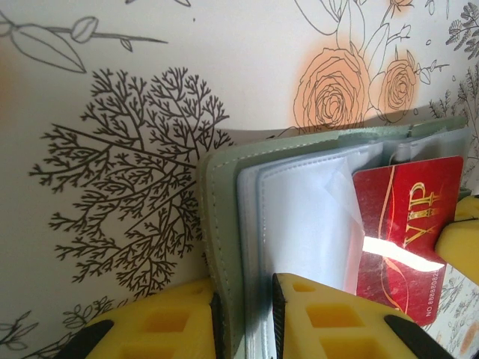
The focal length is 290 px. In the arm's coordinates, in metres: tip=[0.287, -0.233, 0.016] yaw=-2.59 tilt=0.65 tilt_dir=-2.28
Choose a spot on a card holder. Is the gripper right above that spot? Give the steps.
Card holder: at (223, 188)
Spot straight below the gripper: (247, 286)
Gap right in the image ≈ -0.008 m
Gap up in the image ≈ 0.035 m
Image right, in the arm's axes = (cos(yaw), sin(yaw)) = (cos(-2.59), sin(-2.59)) = (-0.852, -0.524)
Image up, in the arm's axes = (-sin(yaw), cos(yaw)) = (0.524, -0.852)
Move = gap right * image right + gap up * image up = -0.008 * (-0.852, -0.524) + 0.035 * (0.524, -0.852) = (0.025, -0.026) m
Target = tip + move = (0.287, -0.233) + (0.025, -0.026) = (0.312, -0.259) m
Length of the move = sqrt(0.025^2 + (-0.026)^2) = 0.036 m
Lined up (within 0.02 m)? 0.036 >= 0.02, so no
